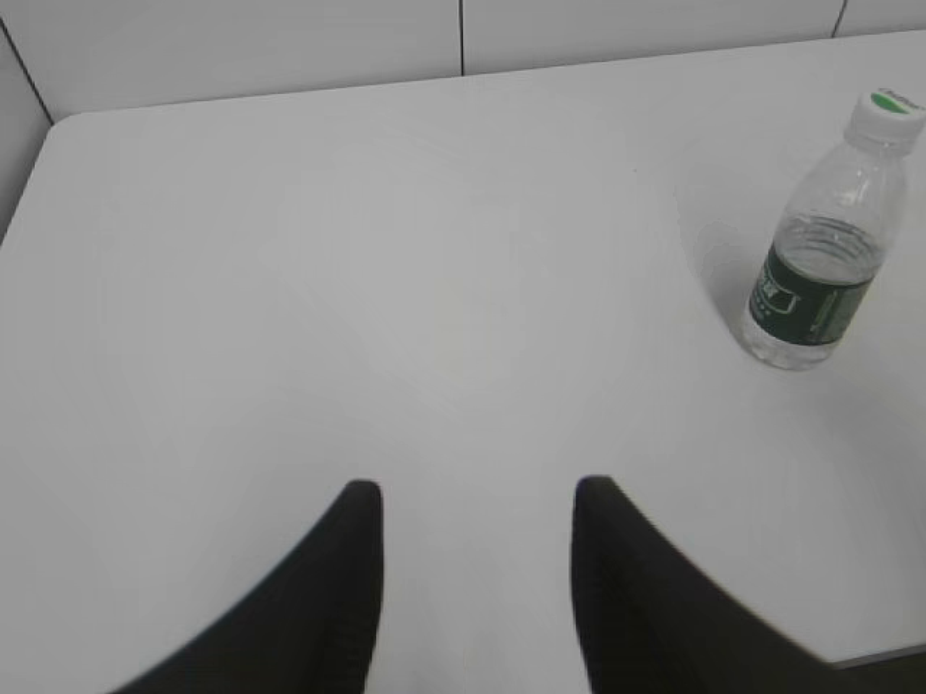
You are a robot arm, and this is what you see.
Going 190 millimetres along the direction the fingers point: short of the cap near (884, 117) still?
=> yes
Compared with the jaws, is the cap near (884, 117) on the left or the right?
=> right
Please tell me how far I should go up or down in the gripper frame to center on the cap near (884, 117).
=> 47 millimetres up
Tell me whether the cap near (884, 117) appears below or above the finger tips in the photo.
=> above
